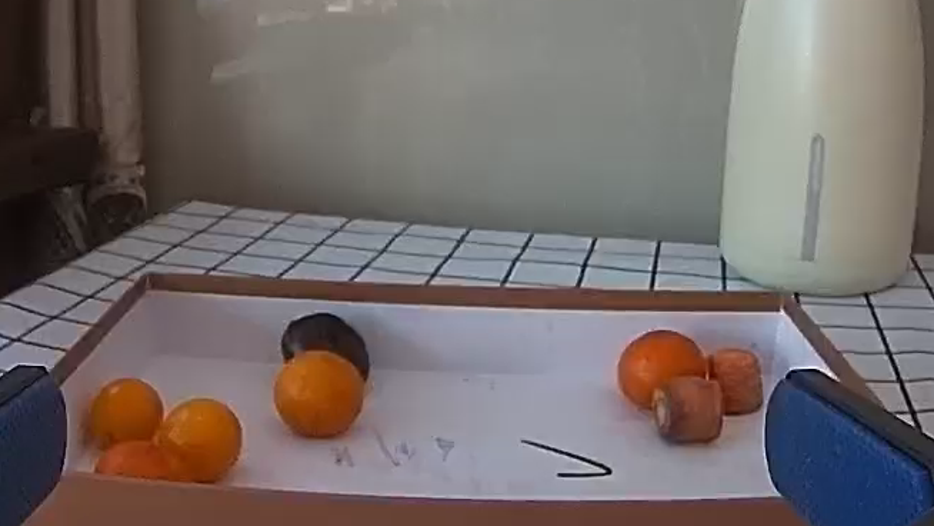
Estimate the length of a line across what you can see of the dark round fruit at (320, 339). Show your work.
Actual size ≈ 4.1 cm
Opposite edges: (284, 331), (367, 350)
Apparent size = √((367 − 284)² + (350 − 331)²) = 85 px
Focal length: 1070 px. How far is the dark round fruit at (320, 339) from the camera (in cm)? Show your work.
Distance = focal length × actual size / apparent size = 1070 × 4.1 / 85 = 51.6 cm
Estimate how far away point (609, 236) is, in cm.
82.7
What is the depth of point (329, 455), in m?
0.45
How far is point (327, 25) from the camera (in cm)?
86.8
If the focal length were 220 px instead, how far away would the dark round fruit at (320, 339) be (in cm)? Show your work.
Distance = focal length × actual size / apparent size = 220 × 4.1 / 85 = 10.6 cm
